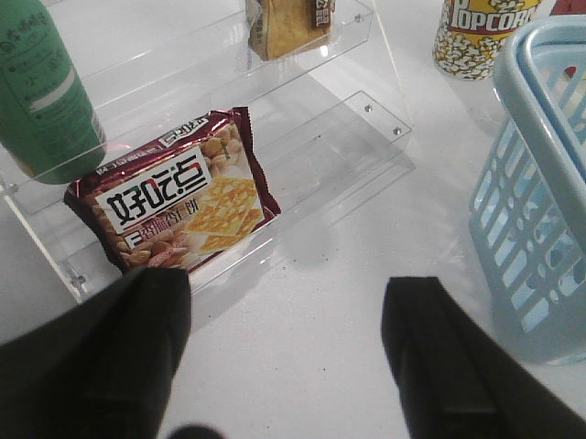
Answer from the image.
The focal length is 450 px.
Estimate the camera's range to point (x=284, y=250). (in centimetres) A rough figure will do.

approx. 42 centimetres

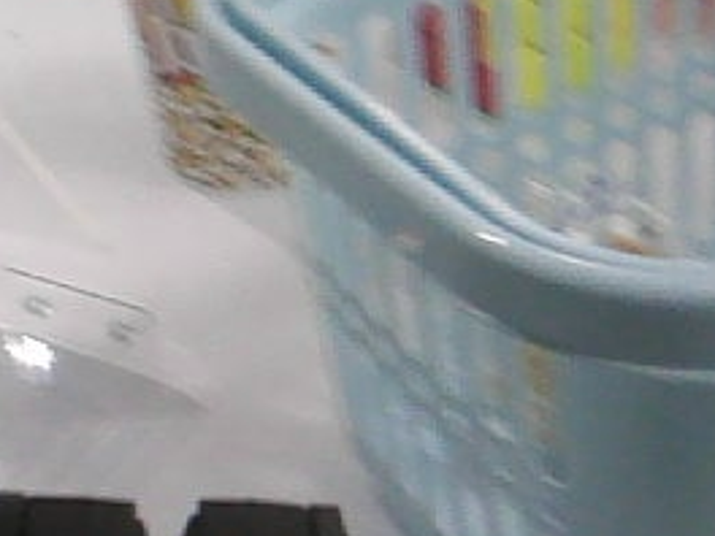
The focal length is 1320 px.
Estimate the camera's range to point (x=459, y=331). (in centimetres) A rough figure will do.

approx. 35 centimetres

